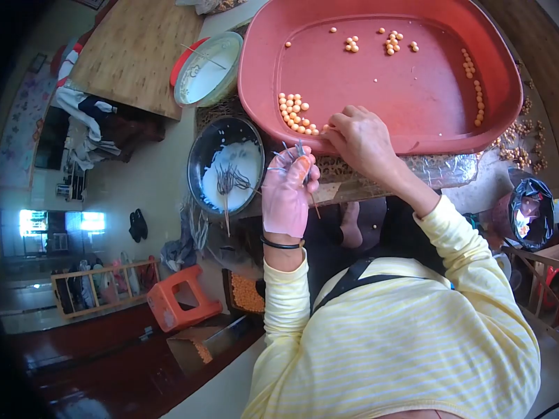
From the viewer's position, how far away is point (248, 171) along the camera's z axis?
0.420 meters

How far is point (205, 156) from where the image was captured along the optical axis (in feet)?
1.554

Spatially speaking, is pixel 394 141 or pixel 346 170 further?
pixel 346 170

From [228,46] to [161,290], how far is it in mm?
1030

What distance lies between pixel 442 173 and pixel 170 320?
1.191 m

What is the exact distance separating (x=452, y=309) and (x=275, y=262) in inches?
9.76

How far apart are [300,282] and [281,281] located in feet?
0.129

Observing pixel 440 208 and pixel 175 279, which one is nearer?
pixel 440 208

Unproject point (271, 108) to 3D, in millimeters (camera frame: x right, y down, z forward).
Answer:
(-20, -193, 381)

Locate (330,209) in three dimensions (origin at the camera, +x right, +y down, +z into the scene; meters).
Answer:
(0.191, 0.002, 0.797)

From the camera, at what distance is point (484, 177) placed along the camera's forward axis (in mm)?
552

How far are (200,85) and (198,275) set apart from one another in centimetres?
96.5

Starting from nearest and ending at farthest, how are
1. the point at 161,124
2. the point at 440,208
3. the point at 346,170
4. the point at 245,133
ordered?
the point at 440,208
the point at 346,170
the point at 245,133
the point at 161,124

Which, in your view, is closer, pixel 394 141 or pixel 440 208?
pixel 440 208

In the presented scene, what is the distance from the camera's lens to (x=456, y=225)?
0.770 feet

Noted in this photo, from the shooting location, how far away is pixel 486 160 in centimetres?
54.0

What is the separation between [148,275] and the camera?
4.226 ft

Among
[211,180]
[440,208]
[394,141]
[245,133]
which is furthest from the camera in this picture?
[211,180]

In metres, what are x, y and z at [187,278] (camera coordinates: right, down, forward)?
(-0.498, 0.360, 1.030)

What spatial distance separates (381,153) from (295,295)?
249 mm

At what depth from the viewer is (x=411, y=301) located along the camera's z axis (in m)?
0.217

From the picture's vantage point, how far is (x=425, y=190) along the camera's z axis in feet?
0.831

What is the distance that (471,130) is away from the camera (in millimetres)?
242
